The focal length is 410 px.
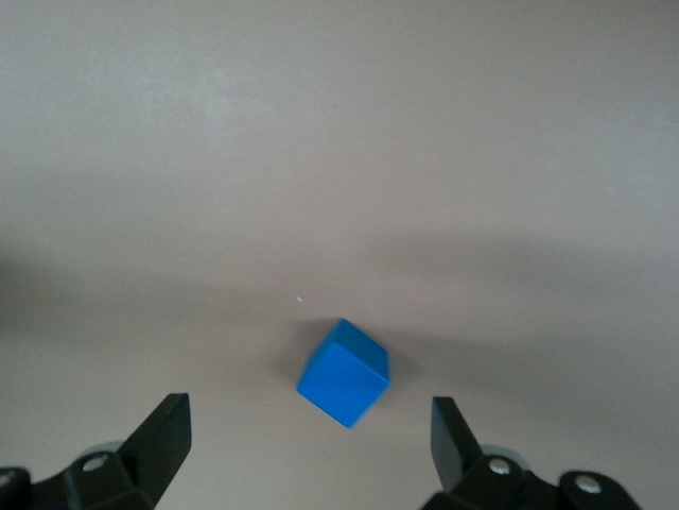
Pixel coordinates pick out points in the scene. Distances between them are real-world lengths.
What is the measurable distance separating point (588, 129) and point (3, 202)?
0.452 m

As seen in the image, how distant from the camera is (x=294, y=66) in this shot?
292mm

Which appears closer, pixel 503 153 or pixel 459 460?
pixel 459 460

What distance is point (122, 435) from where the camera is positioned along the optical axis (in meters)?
0.370

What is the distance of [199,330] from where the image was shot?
0.341 metres

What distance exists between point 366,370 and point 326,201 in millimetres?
126

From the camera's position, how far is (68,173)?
32.2cm

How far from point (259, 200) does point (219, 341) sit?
0.124 meters

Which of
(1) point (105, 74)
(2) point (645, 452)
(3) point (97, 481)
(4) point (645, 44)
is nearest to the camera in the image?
(3) point (97, 481)

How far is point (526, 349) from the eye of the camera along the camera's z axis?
32.2 centimetres

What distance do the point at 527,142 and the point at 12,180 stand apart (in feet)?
1.308

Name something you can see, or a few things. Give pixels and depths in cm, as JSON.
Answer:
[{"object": "blue block", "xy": [344, 373], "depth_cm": 28.6}]

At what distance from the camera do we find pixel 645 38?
0.888 feet

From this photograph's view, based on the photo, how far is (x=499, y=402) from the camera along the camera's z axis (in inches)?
13.13

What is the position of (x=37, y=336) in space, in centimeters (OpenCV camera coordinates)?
(-26.6, 6.9, 35.5)

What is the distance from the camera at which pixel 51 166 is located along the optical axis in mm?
321

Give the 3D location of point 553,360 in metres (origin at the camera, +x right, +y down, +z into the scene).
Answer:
(0.167, 0.082, 0.322)

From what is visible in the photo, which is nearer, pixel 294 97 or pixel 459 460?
pixel 459 460
